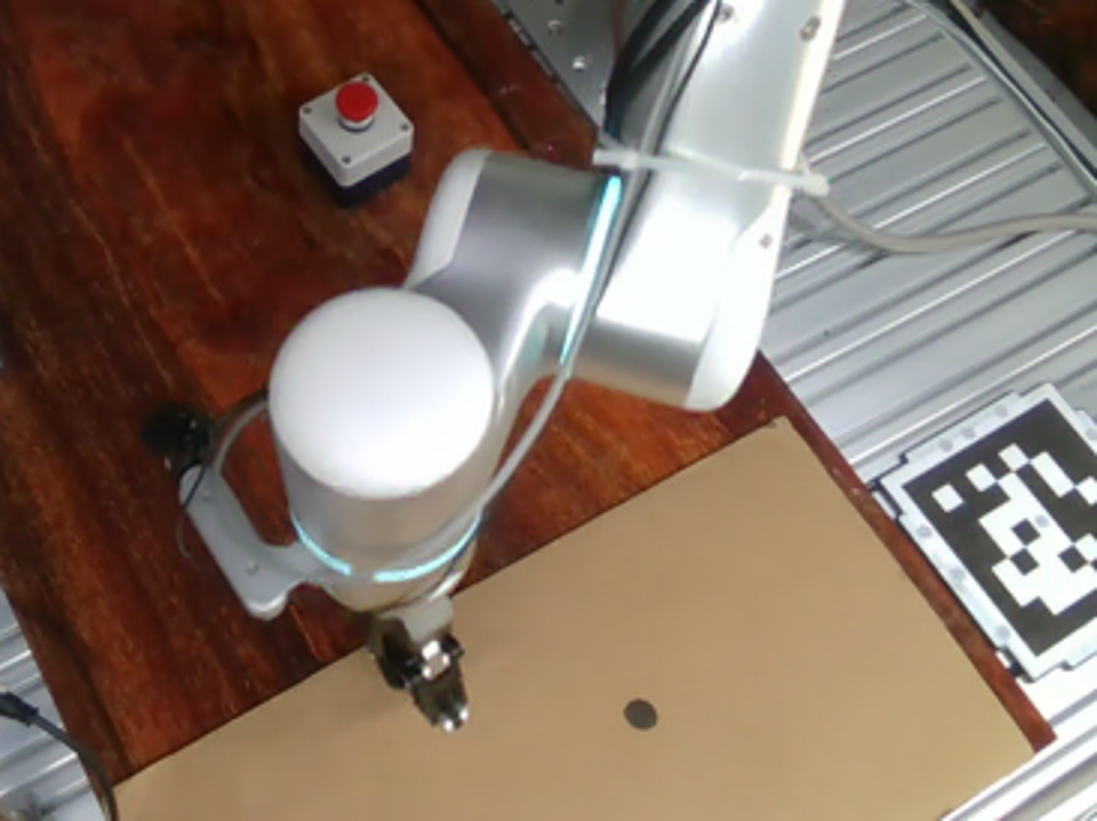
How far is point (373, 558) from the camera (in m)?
0.628
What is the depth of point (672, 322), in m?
0.623
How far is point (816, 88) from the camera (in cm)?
60.1
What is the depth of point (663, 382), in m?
0.641
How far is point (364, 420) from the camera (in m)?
0.534
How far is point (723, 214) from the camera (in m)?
0.608
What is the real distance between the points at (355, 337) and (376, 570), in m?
0.149
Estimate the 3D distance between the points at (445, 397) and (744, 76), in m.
0.189
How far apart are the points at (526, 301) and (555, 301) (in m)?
0.017
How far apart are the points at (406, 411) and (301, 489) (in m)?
0.087
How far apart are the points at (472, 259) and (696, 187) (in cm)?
10.3
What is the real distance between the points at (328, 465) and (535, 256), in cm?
14.4
